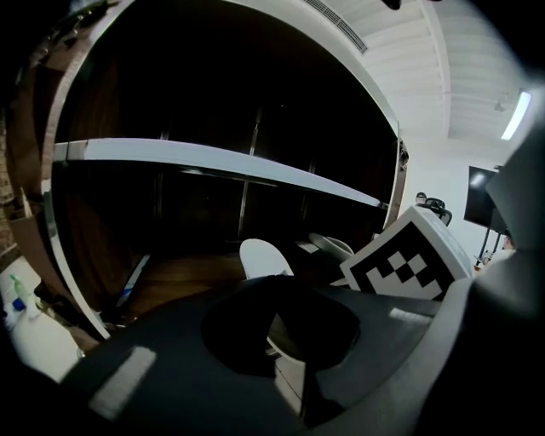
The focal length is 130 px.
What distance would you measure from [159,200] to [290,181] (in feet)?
1.741

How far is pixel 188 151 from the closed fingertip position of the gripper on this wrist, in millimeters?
158

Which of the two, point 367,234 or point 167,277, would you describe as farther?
point 367,234

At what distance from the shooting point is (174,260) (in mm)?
345

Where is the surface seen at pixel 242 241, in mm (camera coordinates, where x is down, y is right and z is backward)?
(129, -150, -603)

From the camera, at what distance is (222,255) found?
45.1 centimetres

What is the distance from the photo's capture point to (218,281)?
31.3 cm

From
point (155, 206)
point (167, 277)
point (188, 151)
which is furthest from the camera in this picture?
point (155, 206)

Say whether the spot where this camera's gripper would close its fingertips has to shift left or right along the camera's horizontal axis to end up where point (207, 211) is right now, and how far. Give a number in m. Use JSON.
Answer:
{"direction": "left", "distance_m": 0.290}

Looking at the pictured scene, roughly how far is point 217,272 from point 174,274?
4.85 inches

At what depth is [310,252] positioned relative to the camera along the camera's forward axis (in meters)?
0.523

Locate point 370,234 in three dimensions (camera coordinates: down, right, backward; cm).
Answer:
(7.4, 35.5, -40.6)

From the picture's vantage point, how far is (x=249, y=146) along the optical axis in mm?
512

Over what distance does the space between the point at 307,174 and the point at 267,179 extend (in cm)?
6.7

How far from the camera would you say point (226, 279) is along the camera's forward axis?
1.074ft

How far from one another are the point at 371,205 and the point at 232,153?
395 mm

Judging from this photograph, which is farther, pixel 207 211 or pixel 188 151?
pixel 207 211

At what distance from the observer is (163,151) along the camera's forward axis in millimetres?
104

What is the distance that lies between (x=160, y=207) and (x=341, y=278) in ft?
2.450

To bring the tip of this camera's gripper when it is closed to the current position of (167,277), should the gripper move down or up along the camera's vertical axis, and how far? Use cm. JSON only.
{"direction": "down", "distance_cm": 11.7}

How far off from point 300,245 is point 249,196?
1.070 ft

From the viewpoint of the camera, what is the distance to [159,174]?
15.33 inches

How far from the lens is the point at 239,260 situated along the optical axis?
440 millimetres

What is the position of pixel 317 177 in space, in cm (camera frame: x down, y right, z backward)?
(-6.2, 7.3, -20.5)

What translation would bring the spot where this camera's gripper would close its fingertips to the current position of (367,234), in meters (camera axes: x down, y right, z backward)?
(0.021, 0.342, -0.305)

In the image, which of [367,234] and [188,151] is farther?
[367,234]

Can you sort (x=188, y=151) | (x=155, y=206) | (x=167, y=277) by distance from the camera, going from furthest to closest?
(x=155, y=206) > (x=167, y=277) > (x=188, y=151)
